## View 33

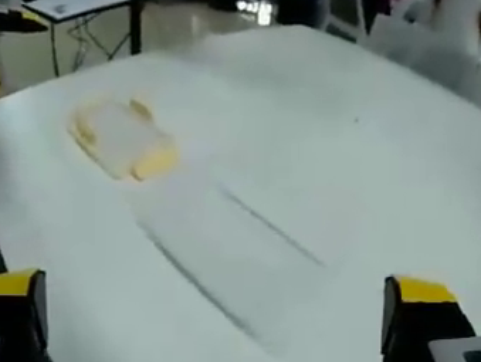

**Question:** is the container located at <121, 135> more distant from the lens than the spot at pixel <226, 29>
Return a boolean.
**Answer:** false

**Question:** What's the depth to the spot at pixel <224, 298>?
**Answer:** 26.2 cm

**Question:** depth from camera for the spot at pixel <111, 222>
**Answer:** 30.2 cm

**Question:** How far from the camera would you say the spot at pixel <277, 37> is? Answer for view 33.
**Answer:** 90.9 cm

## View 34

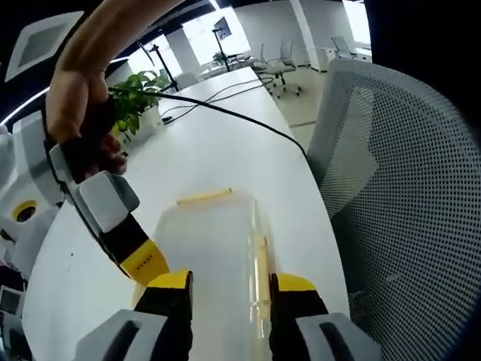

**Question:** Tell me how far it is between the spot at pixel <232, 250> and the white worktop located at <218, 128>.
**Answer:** 37.1 cm

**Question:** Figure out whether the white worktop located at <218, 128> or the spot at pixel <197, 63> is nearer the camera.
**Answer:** the white worktop located at <218, 128>

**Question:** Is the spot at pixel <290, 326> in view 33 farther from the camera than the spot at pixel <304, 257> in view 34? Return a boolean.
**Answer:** true

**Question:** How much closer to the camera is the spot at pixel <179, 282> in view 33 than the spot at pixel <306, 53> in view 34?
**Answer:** 368.7 cm

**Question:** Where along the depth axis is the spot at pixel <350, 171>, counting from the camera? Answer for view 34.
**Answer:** 21.2 cm

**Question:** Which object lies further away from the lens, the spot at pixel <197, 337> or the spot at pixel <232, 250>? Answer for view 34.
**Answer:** the spot at pixel <232, 250>

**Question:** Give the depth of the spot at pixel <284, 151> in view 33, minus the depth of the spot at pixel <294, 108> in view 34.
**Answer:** -199.5 cm

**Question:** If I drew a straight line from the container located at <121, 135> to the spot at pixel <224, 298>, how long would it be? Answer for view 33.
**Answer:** 28.0 cm

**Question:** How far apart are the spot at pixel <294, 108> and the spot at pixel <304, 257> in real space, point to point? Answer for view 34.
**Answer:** 266.6 cm

